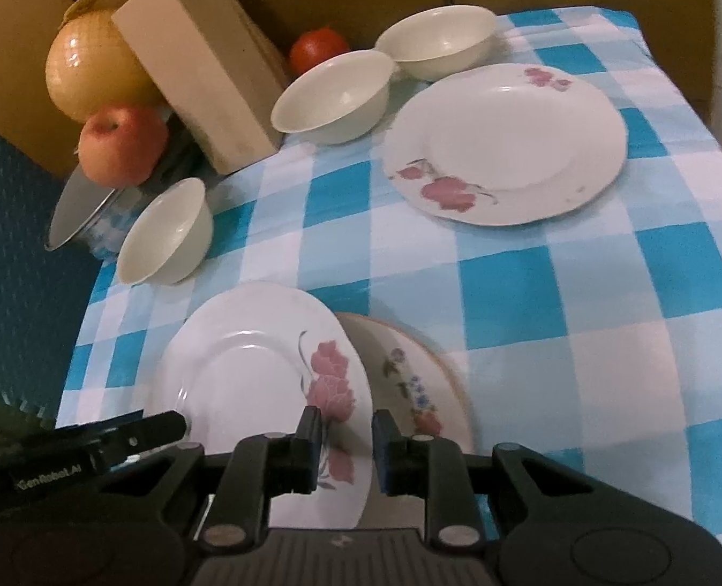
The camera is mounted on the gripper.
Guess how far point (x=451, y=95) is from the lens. roughly 294 millimeters
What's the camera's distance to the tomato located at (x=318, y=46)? roughly 365 millimeters
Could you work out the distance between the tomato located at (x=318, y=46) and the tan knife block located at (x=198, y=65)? roughly 133 millimeters
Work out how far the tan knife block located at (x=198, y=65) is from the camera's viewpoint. roughly 298 millimeters
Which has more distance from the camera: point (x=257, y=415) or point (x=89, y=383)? point (x=89, y=383)
